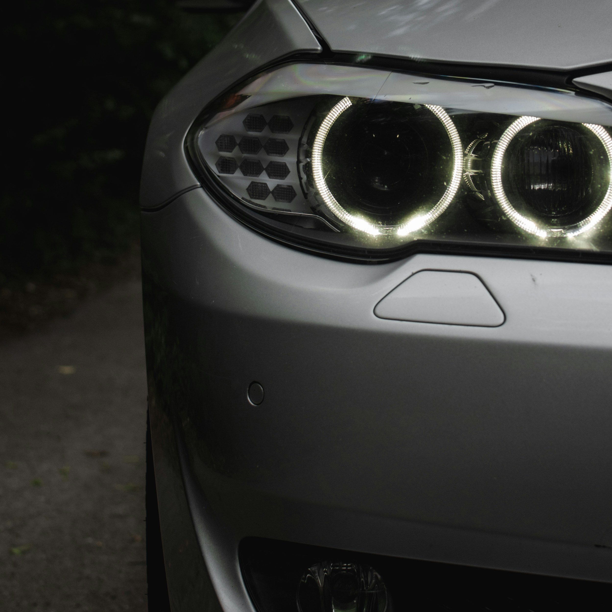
What depth would a depth sensor at the camera report for the headlight inner housing?
~1.51 meters
What depth would a depth sensor at the camera report for the point at column 411, row 525?
~1.41 meters
What depth would a depth sensor at the camera report for the illuminated halo ring located at column 360, row 218?
~1.50 meters
What depth would a depth sensor at the camera report for the fog light?
~1.49 meters
What depth would a depth sensor at the camera report for the point at column 190, row 328?
~1.50 meters
What depth would a depth sensor at the camera report for the point at column 418, row 556?
~1.42 meters
The point at column 214, row 265 is less than 0.6 meters from camera, true?
nope
Any idea how far the illuminated halo ring located at column 360, row 218 is from the fog light located at column 342, row 598?
~0.36 meters
